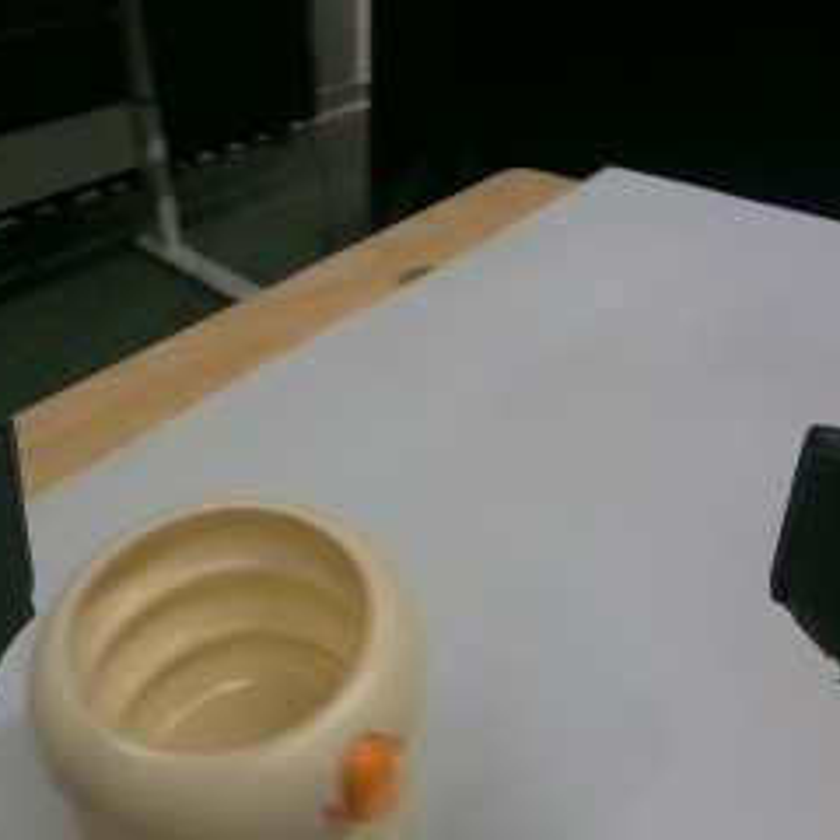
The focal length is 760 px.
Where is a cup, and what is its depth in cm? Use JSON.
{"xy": [229, 666], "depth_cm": 27.3}
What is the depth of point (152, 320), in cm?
180.5
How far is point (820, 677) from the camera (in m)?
0.28
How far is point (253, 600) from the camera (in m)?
0.25
